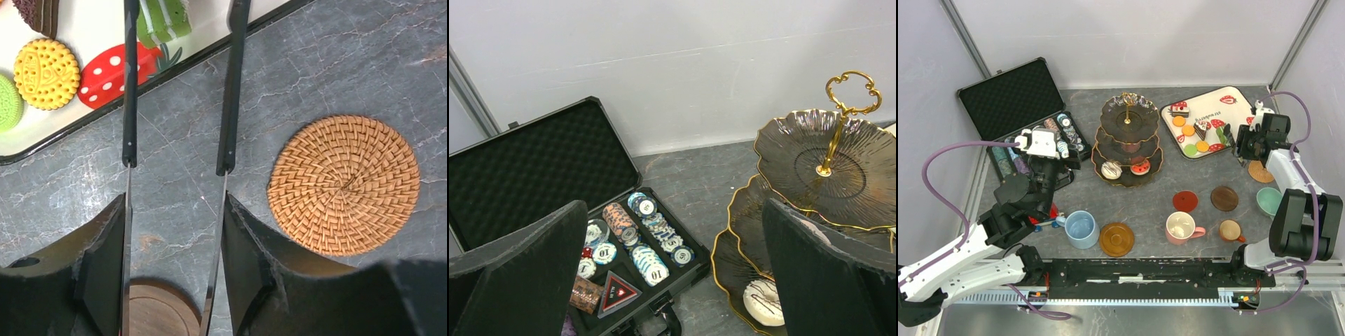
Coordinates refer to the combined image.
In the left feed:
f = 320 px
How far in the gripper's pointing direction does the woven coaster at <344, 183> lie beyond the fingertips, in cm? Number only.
4.6
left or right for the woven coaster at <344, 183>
right
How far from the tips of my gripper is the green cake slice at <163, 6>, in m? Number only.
0.119
